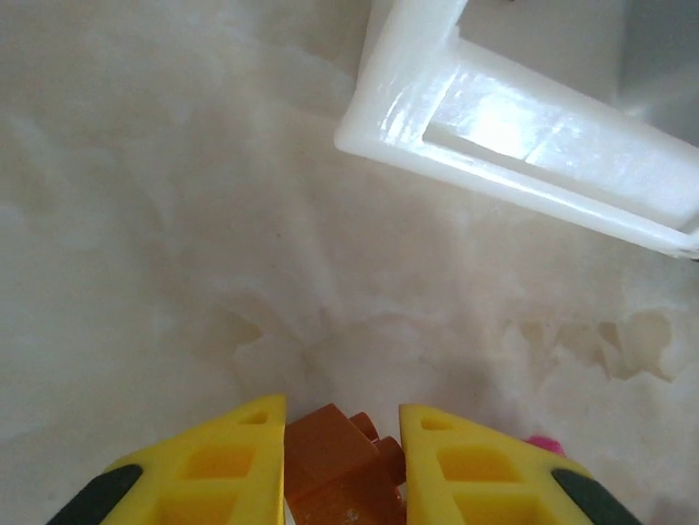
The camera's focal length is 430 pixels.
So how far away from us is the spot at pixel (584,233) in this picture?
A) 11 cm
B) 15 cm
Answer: B
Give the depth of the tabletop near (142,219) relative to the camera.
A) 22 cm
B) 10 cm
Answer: B
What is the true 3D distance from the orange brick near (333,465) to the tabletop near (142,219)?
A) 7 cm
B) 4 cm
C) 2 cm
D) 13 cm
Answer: A
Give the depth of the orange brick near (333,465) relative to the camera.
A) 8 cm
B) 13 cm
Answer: A
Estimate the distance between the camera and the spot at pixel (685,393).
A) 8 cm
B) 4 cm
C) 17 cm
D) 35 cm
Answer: C
